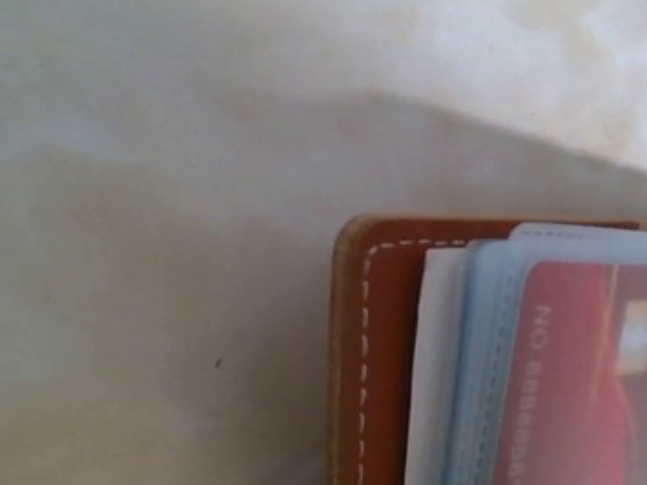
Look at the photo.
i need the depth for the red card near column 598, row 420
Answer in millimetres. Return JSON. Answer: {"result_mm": 96}
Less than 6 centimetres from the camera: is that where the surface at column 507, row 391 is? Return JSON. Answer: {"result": false}
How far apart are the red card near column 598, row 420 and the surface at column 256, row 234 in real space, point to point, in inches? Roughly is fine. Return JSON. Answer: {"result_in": 2}
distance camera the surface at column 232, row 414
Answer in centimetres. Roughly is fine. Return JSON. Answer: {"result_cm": 10}
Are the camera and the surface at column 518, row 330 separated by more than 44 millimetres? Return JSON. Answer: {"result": true}
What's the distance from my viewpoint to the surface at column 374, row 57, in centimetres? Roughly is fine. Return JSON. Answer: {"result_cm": 10}
